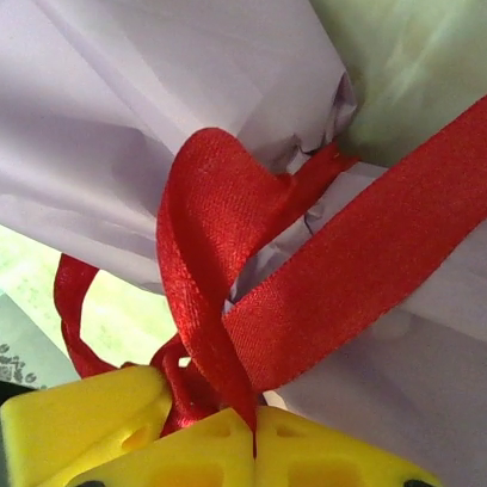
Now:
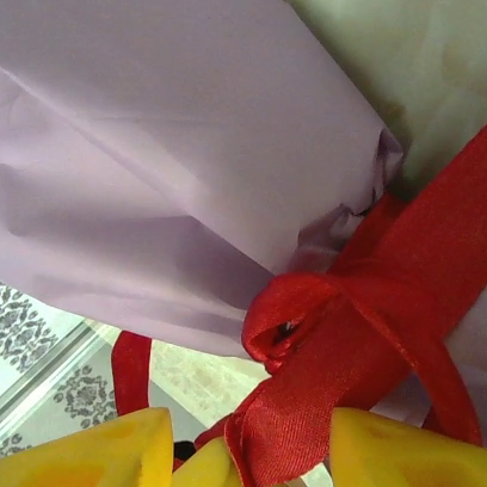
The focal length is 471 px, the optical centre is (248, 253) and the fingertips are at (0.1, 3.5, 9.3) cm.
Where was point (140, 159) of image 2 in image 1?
[98, 44]
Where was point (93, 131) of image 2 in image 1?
out of view
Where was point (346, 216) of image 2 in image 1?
[296, 151]
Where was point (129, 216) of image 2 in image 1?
[72, 115]
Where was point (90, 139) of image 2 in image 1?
[43, 8]
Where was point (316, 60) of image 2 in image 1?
out of view
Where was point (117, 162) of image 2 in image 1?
[69, 43]
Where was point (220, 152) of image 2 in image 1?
[185, 54]
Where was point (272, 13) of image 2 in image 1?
out of view
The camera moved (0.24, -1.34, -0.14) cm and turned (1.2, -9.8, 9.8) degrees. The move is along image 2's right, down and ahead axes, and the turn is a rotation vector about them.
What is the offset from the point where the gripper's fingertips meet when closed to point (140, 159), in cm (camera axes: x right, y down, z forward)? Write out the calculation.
In image 1: (98, 44)
Lens distortion: small
With the camera's turn undone = (98, 44) rotated by (-1.2, 9.8, -9.8) degrees = (153, 85)
Parallax in y = 85 - 159 = -74 px
Pixels from centre = 85 - 253 = -168 px
Depth = (focal length · move down - pixels from centre · move ahead) / parallax = (471 · (-1.34) - (-168) · (-0.14)) / (-74) = (-631.14 - 23.52) / (-74) = -654.66 / (-74) = 8.8 cm
Right of the camera = (x - centre x) · depth / focal length = (140 - 248) · 8.8 / 471 = -2.0 cm
Down from the camera = (y - centre y) · depth / focal length = (159 - 253) · 8.8 / 471 = -1.8 cm
From the fingertips = (right, down, depth) - fingertips = (-2.0, -1.8, 8.8) - (0.1, 3.5, 9.3) = (-2.1, -5.3, -0.5) cm
If I closed now, would that point be between the fingertips? no
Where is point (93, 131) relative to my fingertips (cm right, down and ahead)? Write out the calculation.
In image 1: out of view, so can't triangulate
Depth by eye ≈ 8.6 cm
Right of the camera = (x - centre x) · depth / focal length = (93 - 248) · 8.6 / 471 = -2.8 cm
Down from the camera = (y - centre y) · depth / focal length = (131 - 253) · 8.6 / 471 = -2.2 cm
From the fingertips = (right, down, depth) - fingertips = (-2.8, -2.2, 8.6) - (0.1, 3.5, 9.3) = (-2.9, -5.7, -0.7) cm
If I closed now, would that point be between the fingertips? no
